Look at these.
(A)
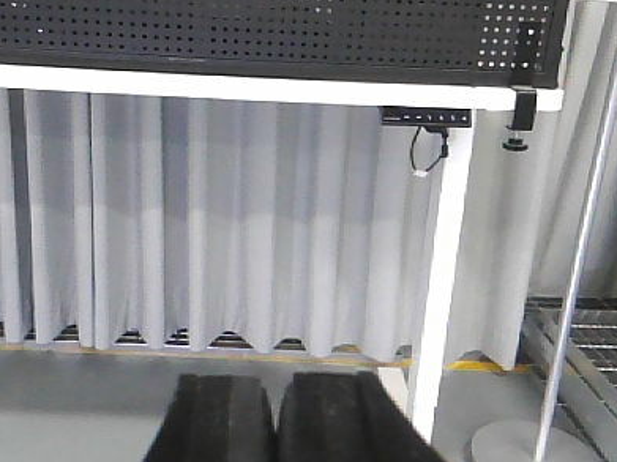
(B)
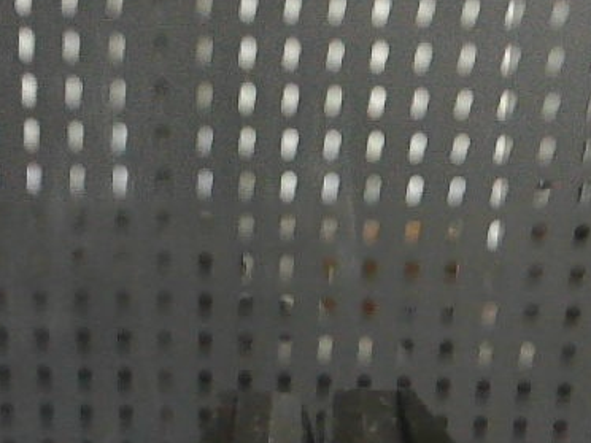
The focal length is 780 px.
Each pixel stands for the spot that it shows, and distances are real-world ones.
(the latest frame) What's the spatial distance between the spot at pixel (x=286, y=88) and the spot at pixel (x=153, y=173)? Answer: Just about 2.4 inches.
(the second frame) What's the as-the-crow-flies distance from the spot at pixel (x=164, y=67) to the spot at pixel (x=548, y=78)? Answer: I'd say 5.5 inches.
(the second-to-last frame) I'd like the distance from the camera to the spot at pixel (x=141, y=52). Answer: Around 42.4 inches.
